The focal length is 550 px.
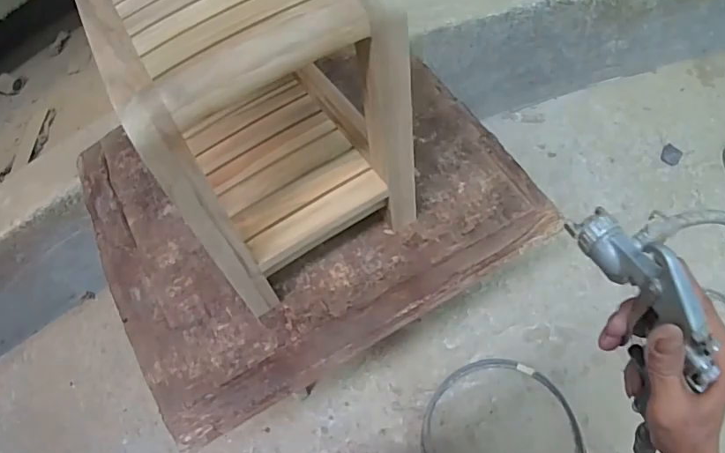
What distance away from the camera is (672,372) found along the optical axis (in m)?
0.27

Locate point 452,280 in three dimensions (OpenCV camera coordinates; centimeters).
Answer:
(14.0, 8.3, 83.3)

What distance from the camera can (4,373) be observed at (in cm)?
156.9

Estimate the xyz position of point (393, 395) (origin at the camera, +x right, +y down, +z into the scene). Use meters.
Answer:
(0.079, 0.444, 1.387)

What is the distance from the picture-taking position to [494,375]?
1.37 m

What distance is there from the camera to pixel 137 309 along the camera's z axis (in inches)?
34.45

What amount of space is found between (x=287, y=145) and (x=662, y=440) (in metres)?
0.69

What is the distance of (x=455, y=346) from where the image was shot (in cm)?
142.8

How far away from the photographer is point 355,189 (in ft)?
2.60

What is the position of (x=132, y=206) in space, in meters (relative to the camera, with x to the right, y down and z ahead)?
(-0.447, -0.057, 0.998)

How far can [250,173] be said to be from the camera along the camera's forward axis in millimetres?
820

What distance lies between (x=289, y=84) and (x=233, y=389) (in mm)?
517

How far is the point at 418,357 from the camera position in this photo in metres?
1.42

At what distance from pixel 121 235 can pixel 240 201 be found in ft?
1.08

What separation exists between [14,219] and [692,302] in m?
1.50

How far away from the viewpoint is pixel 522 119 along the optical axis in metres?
1.82
